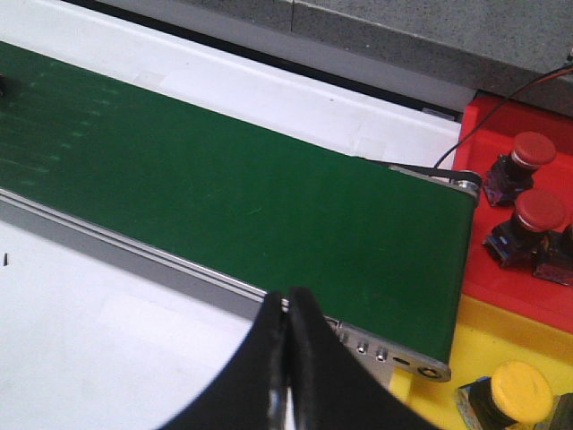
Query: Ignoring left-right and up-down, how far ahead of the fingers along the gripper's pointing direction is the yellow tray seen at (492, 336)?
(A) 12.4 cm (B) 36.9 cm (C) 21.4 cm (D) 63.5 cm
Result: C
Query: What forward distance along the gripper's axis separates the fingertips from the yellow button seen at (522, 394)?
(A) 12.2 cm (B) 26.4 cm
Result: A
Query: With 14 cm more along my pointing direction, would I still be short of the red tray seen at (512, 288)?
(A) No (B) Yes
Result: B
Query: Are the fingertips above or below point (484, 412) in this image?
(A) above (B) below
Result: A
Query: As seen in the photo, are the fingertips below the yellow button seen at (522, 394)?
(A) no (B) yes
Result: A
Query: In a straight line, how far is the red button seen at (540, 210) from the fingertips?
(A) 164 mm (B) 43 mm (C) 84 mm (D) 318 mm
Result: D
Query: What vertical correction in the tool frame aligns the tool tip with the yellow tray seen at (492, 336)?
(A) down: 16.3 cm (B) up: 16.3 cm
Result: A
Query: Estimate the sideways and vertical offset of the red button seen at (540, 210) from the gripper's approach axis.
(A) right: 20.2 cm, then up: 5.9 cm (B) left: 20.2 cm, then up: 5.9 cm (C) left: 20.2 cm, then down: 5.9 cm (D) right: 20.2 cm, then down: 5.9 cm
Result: D
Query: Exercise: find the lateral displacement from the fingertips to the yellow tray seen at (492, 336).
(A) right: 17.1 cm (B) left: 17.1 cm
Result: A
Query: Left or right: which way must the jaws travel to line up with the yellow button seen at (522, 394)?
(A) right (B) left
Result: A
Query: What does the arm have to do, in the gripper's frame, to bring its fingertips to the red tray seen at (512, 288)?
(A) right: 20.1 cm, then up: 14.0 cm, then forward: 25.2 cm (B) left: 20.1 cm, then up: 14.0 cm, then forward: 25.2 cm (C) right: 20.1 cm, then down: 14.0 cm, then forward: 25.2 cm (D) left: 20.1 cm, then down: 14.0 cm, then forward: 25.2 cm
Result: C
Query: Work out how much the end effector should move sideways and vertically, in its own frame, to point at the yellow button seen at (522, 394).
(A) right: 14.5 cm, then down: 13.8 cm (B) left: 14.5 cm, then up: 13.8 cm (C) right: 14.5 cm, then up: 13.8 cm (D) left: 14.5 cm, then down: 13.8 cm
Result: A
